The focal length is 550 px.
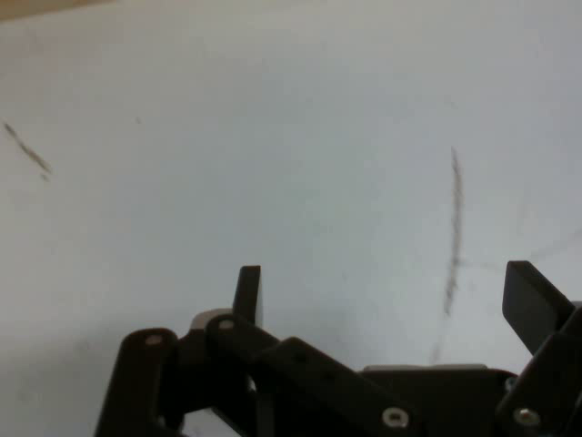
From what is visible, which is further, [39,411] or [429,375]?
[39,411]

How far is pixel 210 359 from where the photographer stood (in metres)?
0.13

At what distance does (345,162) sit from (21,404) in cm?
22.4

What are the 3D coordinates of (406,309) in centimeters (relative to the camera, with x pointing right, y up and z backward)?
(6.6, -5.2, -31.4)

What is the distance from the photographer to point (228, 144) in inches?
13.04

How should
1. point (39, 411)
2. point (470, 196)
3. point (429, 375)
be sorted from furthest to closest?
point (470, 196) → point (39, 411) → point (429, 375)

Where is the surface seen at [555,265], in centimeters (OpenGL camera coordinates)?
(15.3, -2.8, -32.3)

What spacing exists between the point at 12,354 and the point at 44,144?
0.12m

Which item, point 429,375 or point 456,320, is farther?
point 456,320

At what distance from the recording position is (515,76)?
13.70 inches

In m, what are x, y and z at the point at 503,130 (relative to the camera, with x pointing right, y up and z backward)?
(0.130, 0.053, -0.340)

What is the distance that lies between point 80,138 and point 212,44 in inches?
3.90

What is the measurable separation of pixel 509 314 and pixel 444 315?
14.2cm

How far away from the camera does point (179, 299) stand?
12.23 inches

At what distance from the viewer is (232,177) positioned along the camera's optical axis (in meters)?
0.33

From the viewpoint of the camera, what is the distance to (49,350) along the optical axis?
0.30m

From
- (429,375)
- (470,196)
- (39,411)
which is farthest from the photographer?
(470,196)

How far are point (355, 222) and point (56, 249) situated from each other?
171 mm

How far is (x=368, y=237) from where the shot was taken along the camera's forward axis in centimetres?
32.2

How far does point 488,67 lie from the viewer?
13.72 inches

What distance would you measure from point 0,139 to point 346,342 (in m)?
0.23

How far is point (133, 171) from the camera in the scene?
0.33m

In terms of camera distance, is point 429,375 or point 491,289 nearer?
point 429,375
